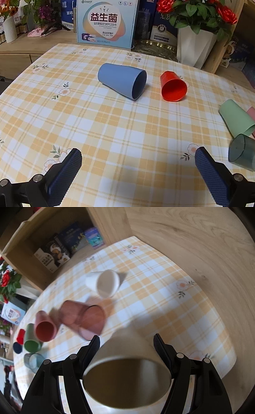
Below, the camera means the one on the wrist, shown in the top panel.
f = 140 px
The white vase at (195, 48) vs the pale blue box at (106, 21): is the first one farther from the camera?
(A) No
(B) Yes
A
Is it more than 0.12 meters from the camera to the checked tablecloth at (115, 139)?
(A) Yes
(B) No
A
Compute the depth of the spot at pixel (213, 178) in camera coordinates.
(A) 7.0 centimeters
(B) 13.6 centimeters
A
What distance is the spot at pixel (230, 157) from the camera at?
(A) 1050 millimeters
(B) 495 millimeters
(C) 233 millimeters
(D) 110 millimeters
C
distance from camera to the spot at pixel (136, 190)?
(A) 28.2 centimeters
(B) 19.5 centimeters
B
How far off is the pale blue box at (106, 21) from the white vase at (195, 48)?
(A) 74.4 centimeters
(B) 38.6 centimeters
B
